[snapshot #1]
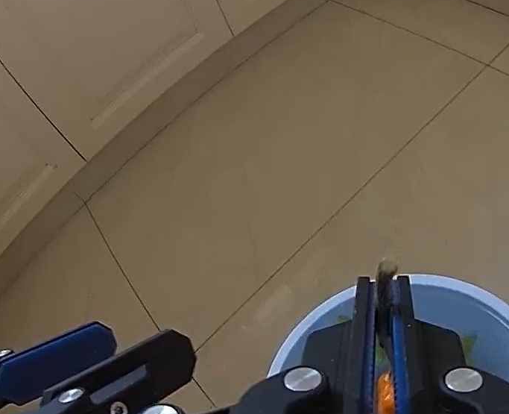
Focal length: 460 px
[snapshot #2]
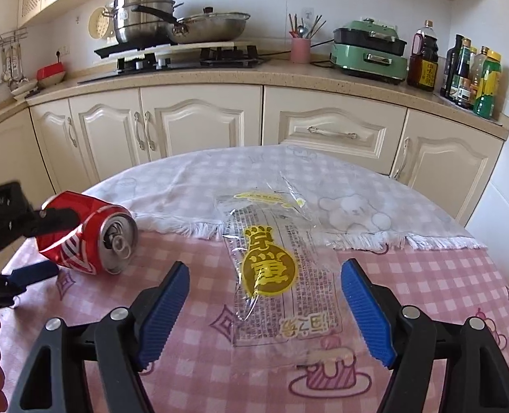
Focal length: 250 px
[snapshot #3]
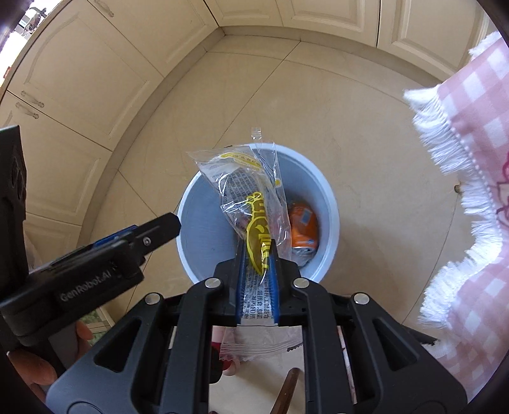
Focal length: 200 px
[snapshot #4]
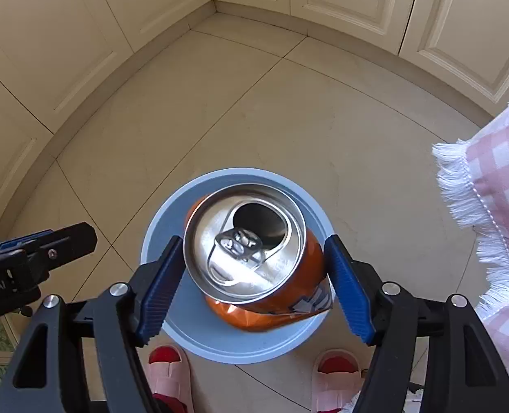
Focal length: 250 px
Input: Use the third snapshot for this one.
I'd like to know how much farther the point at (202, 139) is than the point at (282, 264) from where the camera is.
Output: 55.0 cm
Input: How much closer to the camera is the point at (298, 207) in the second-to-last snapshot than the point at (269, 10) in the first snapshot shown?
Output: 63.4 cm
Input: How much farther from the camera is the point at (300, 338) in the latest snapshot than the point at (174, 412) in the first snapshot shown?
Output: 17.4 cm
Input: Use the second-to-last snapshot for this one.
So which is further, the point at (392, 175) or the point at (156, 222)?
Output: the point at (392, 175)
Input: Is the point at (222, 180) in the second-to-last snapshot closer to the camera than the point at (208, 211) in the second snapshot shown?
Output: yes
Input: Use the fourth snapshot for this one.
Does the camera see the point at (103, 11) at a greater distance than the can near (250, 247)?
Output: yes
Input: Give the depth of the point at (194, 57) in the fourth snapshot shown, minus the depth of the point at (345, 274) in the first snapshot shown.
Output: 11.3 cm
